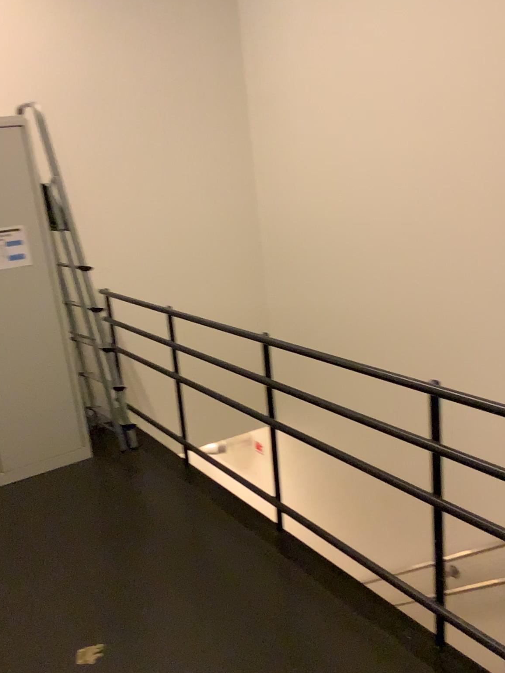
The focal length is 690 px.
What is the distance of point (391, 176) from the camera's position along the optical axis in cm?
372

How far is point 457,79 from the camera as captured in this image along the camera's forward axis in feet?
10.5

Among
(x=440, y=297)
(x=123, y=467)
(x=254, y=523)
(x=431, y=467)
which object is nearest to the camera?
(x=431, y=467)

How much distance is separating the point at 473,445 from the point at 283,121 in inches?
91.9

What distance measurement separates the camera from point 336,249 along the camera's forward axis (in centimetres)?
425

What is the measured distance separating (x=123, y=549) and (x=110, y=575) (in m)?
0.20

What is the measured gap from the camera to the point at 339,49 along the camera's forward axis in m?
3.86

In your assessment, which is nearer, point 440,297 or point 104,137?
point 440,297

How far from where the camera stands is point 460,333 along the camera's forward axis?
3.52 metres

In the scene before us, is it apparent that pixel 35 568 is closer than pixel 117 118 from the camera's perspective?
Yes

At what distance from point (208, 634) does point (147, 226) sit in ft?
9.37

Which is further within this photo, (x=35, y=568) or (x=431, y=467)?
(x=35, y=568)

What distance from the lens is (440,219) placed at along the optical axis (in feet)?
11.4

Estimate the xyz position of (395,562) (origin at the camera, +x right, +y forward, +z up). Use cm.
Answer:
(83, 405, -132)

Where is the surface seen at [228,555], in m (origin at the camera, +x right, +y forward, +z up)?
(-0.10, 2.87, -0.91)

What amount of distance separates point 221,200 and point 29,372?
1.86m

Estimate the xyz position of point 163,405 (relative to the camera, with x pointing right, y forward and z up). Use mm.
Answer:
(-564, 4364, -437)

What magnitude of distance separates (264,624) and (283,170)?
300 cm

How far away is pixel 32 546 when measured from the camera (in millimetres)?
3070

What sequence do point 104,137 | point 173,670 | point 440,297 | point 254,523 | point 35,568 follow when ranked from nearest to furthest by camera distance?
point 173,670 → point 35,568 → point 254,523 → point 440,297 → point 104,137

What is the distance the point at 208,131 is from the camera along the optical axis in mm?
4695

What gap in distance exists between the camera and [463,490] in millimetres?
3606

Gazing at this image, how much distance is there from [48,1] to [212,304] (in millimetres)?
2148
